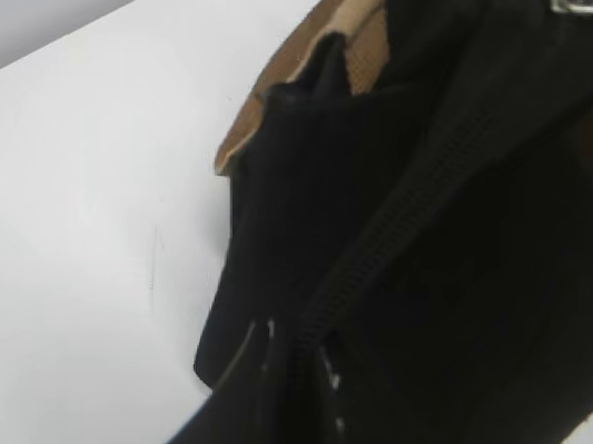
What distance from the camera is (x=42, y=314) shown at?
11.06 inches

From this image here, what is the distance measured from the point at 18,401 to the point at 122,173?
134 millimetres

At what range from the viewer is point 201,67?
0.37m

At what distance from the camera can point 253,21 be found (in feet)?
1.29

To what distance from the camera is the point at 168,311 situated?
0.29m

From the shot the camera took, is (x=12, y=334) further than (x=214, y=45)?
No

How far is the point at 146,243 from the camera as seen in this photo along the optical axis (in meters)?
0.31

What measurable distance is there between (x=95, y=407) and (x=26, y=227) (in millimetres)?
114

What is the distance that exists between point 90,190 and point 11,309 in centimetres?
7.7

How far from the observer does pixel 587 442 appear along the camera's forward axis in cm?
25.4

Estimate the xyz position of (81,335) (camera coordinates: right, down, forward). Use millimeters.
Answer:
(-108, 57, 275)

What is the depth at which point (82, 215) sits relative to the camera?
1.013 ft

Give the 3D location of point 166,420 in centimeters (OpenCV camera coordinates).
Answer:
(-6.0, 9.2, 25.3)

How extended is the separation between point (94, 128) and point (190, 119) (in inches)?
2.34

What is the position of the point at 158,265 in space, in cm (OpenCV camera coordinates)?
(-7.7, 2.4, 30.2)

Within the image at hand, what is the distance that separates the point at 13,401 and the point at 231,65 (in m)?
0.24

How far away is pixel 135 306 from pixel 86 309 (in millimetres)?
25

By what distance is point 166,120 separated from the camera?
1.142 feet

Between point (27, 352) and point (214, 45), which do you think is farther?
point (214, 45)

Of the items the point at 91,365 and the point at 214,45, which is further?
the point at 214,45

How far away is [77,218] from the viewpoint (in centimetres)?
30.8
